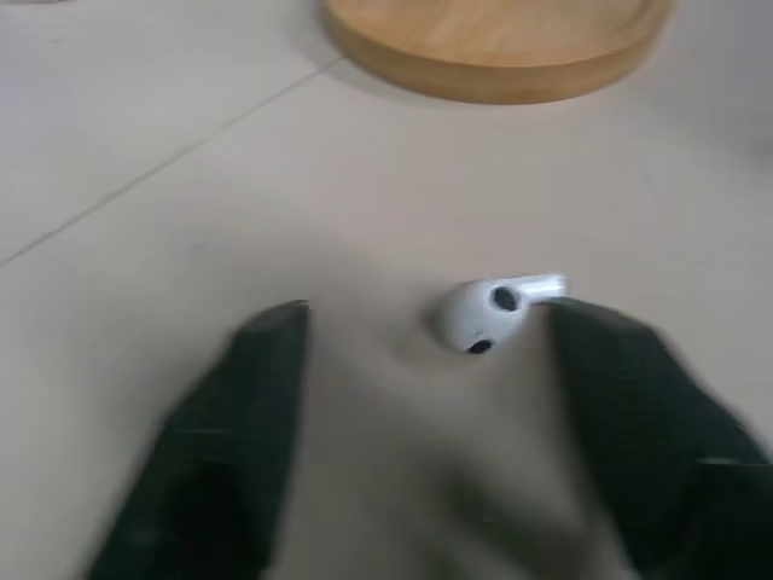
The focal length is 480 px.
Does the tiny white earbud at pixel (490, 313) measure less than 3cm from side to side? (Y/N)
Y
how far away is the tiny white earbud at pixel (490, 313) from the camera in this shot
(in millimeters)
about 94mm
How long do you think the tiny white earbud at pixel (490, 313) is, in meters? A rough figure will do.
about 0.03m
